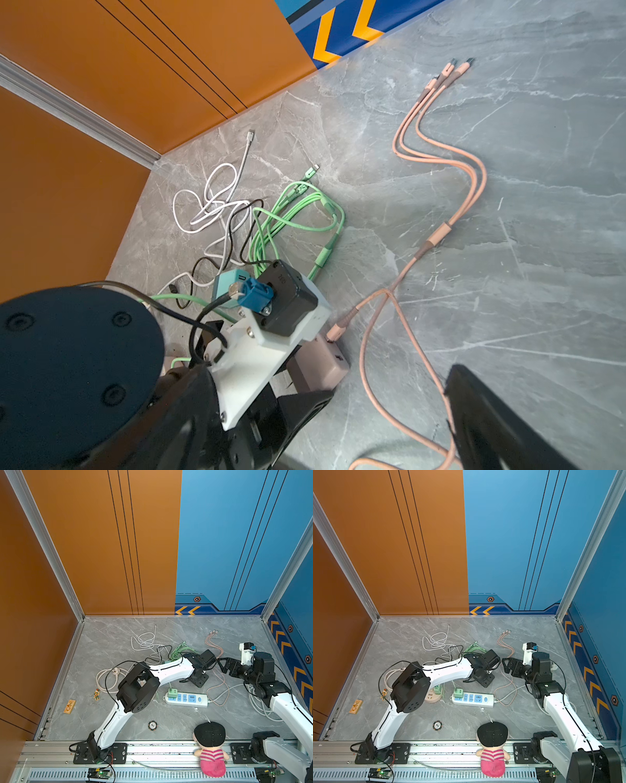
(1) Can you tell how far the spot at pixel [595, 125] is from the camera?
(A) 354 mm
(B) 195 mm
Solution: (B)
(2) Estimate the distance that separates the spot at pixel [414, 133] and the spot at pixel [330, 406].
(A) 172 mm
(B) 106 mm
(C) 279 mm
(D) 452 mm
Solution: (C)
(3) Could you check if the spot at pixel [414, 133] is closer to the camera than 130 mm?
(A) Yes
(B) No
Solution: (B)
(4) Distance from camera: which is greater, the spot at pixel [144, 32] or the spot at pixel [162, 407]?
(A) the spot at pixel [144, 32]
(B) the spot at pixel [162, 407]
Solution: (A)
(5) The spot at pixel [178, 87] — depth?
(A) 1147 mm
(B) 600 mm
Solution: (B)
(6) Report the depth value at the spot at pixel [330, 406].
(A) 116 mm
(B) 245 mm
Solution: (B)
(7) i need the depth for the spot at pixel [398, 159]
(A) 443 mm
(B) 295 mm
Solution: (B)
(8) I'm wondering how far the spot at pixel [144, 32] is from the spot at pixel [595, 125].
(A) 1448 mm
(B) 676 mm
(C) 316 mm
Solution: (B)
